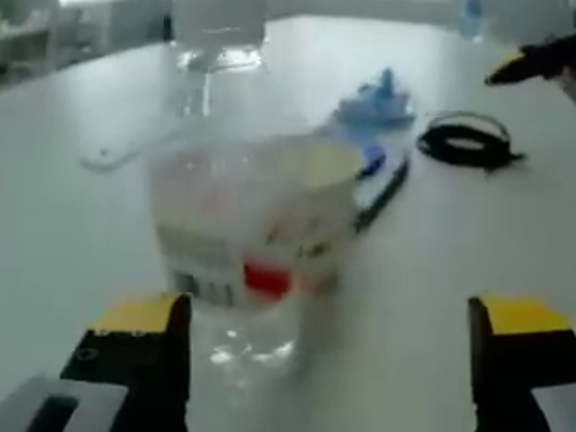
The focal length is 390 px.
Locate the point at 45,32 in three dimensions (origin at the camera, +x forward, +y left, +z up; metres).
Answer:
(2.118, 1.744, 1.157)

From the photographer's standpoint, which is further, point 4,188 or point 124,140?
point 124,140

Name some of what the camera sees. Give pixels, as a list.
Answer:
- clear water bottle (225,186)
- black cable coil (466,142)
- paper cup (308,204)

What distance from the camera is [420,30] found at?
1.514 meters

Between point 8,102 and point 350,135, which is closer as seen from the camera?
point 350,135

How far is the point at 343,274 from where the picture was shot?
0.832 ft

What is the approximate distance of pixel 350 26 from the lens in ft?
4.937

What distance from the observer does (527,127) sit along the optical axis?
483 mm

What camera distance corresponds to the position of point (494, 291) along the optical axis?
22.8 centimetres

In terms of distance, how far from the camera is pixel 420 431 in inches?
6.11

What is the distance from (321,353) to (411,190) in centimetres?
19.9

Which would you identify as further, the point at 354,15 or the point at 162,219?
the point at 354,15

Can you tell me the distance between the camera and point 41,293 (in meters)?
0.225

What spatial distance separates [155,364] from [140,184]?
301 millimetres

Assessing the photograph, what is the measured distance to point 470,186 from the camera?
346mm

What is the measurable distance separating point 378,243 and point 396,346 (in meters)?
0.097

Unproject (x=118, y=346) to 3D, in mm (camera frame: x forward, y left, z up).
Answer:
(85, 41, -33)

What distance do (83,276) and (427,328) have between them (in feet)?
0.730
